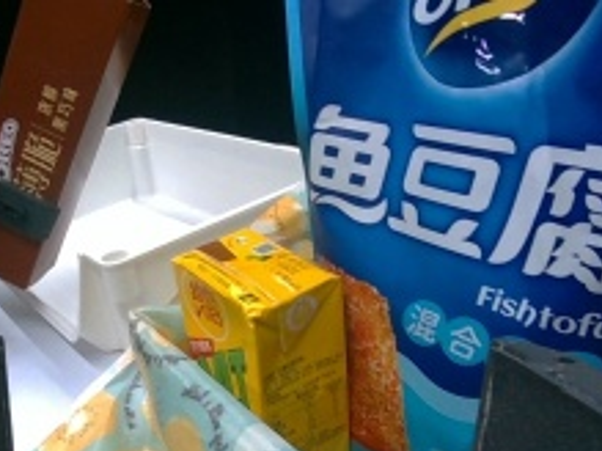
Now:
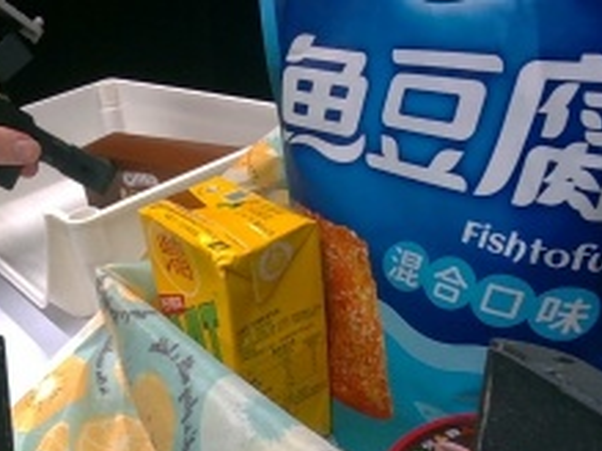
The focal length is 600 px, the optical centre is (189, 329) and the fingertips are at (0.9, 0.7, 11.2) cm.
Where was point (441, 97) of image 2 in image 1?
[458, 172]
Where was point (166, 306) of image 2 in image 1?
[195, 350]
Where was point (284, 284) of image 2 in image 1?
[308, 334]
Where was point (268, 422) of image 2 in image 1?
out of view
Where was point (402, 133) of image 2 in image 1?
[422, 201]
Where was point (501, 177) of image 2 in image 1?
[513, 248]
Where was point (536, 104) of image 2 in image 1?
[545, 185]
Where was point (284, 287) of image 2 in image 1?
[308, 336]
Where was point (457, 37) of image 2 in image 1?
[474, 118]
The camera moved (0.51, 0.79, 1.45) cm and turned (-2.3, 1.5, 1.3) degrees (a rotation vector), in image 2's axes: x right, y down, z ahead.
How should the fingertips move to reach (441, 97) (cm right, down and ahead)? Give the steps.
Same point in image 1: (458, 172)
Lens distortion: small
Without the rotation = (458, 172) rotated by (2.3, -1.5, -1.3) degrees = (438, 142)
Parallax in y = 142 - 97 = 45 px
Pixels from centre = 142 - 329 = -187 px
Depth = (focal length * move down - pixels from centre * move ahead) / parallax = (600 * 0.79 - (-187) * 1.45) / 45 = (474 - (-271.15)) / 45 = 745.15 / 45 = 16.6 cm
Right of the camera = (x - centre x) * depth / focal length = (441 - 189) * 16.6 / 600 = 7.0 cm
Down from the camera = (y - centre y) * depth / focal length = (97 - 329) * 16.6 / 600 = -6.4 cm
Offset = (right, down, depth) - fingertips = (7.0, -6.4, 16.6) - (0.9, 0.7, 11.2) = (6.1, -7.1, 5.4) cm
Would closing now pinch that exact spot? no
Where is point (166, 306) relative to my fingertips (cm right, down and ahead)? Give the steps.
Same point in image 1: (195, 350)
Lens distortion: small
Without the rotation = (195, 350) rotated by (2.3, -1.5, -1.3) degrees = (179, 326)
Parallax in y = 326 - 306 = 20 px
Pixels from centre = 326 - 329 = -3 px
Depth = (focal length * move down - pixels from centre * move ahead) / parallax = (600 * 0.79 - (-3) * 1.45) / 20 = (474 - (-4.35)) / 20 = 478.35 / 20 = 23.9 cm
Right of the camera = (x - centre x) * depth / focal length = (166 - 189) * 23.9 / 600 = -0.9 cm
Down from the camera = (y - centre y) * depth / focal length = (306 - 329) * 23.9 / 600 = -0.9 cm
Offset = (right, down, depth) - fingertips = (-0.9, -0.9, 23.9) - (0.9, 0.7, 11.2) = (-1.8, -1.6, 12.7) cm
Would closing now pinch that exact spot? no
